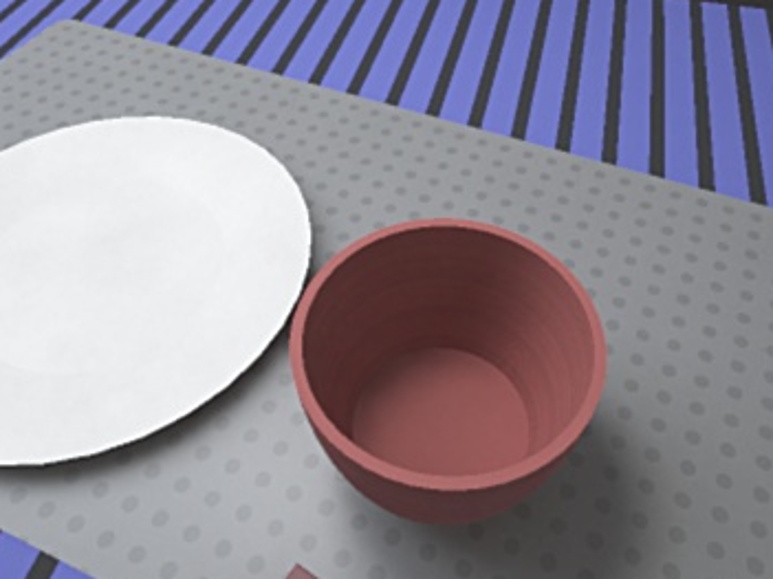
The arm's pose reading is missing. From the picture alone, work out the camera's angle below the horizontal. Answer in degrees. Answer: about 53 deg
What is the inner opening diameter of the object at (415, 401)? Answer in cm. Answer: about 11.1 centimeters
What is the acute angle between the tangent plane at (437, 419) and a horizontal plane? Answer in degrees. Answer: about 0 deg
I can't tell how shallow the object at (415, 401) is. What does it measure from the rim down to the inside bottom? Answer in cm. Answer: about 7.9 centimeters
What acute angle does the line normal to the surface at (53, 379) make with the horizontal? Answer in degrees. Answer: about 74 deg
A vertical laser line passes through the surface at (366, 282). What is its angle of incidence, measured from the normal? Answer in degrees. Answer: about 85 deg
